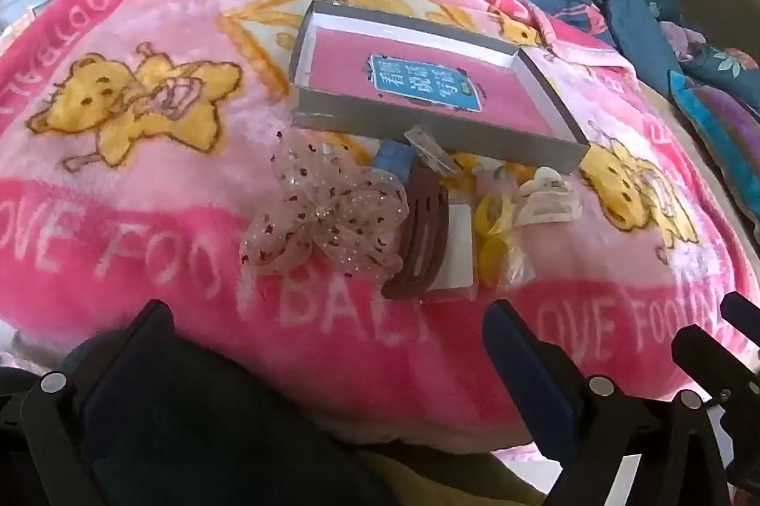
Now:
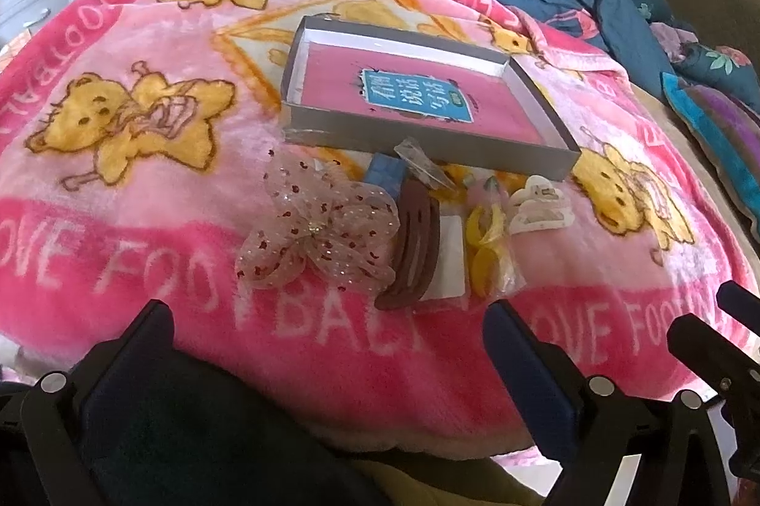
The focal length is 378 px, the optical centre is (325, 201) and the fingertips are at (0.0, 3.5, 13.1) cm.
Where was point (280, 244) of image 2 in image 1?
[286, 228]
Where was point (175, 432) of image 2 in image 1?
[175, 424]
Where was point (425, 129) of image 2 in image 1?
[434, 117]
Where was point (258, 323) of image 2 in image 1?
[262, 309]
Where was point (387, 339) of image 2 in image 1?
[394, 329]
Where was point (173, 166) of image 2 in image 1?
[178, 147]
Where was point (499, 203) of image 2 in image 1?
[508, 194]
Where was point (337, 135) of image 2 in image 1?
[345, 119]
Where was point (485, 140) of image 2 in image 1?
[495, 130]
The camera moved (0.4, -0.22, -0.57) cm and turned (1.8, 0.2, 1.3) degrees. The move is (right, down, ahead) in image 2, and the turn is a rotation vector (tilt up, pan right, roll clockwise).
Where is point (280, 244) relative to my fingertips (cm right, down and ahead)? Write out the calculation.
Match in image 1: (286, 228)
Lens distortion: small
Without the rotation = (286, 228) rotated by (-1.8, -0.2, -1.3) degrees = (285, 241)
Disparity in x = 285 - 280 = 5 px, too small to triangulate
Depth by eye ≈ 21.9 cm
Right of the camera = (x - centre x) · depth / focal length = (280 - 325) · 21.9 / 378 = -2.6 cm
Down from the camera = (y - centre y) · depth / focal length = (244 - 201) · 21.9 / 378 = 2.5 cm
From the fingertips = (right, down, depth) - fingertips = (-2.6, 2.5, 21.9) - (0.0, 3.5, 13.1) = (-2.6, -1.0, 8.8) cm
Would closing now pinch that exact spot? no
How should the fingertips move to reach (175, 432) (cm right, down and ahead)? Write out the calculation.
Match in image 1: (175, 424)
Lens distortion: too large to triangulate
Depth by eye ≈ 14.0 cm
Right of the camera ≈ -6.9 cm
Down from the camera ≈ 10.6 cm
From the fingertips = (right, down, depth) - fingertips = (-6.9, 10.6, 14.0) - (0.0, 3.5, 13.1) = (-6.9, 7.1, 0.9) cm
Would closing now pinch that exact spot? no
